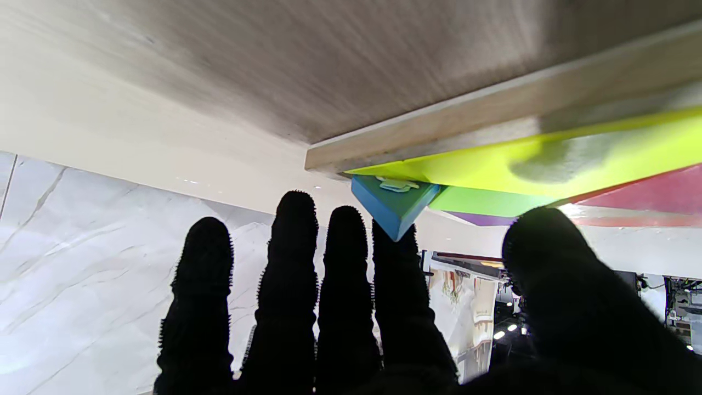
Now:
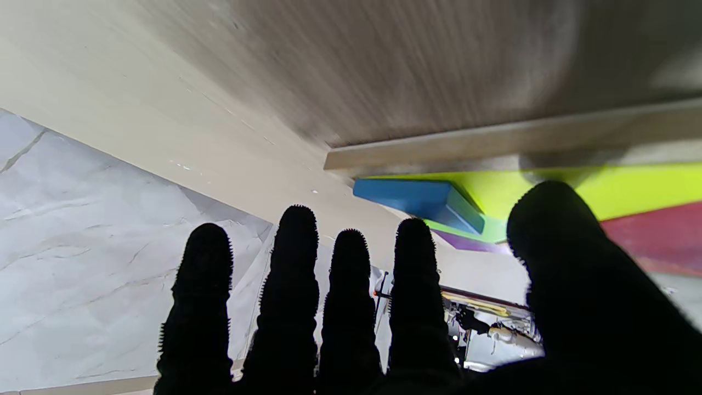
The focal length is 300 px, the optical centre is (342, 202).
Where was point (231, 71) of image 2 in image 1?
[175, 86]
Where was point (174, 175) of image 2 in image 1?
[187, 190]
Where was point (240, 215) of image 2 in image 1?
[264, 217]
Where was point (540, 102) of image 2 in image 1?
[515, 56]
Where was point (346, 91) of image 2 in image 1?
[295, 85]
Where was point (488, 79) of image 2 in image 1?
[441, 41]
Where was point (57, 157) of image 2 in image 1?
[80, 190]
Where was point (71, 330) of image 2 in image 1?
[124, 346]
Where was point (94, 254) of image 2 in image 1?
[132, 275]
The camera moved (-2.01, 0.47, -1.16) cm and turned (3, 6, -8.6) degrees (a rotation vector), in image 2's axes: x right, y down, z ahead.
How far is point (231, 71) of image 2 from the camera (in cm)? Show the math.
In image 1: (175, 86)
Lens distortion: small
Corrected for the turn = (175, 86) rotated by (-3, -6, 8.6) degrees = (155, 70)
Disparity in x = 155 - 231 = -76 px
Pixels from centre = 155 - 342 = -187 px
Depth = (focal length * move right - pixels from centre * move ahead) / disparity = (300 * (-2.01) - (-187) * (-1.16)) / (-76) = (-603 - 216.92) / (-76) = -819.92 / (-76) = 10.8 cm
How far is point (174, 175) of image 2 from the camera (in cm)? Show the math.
In image 1: (187, 190)
Lens distortion: small
Corrected for the turn = (187, 190) rotated by (-3, -6, 8.6) degrees = (148, 179)
Disparity in x = 148 - 174 = -26 px
Pixels from centre = 148 - 342 = -194 px
Depth = (focal length * move right - pixels from centre * move ahead) / disparity = (300 * (-2.01) - (-194) * (-1.16)) / (-26) = (-603 - 225.04) / (-26) = -828.04 / (-26) = 31.8 cm
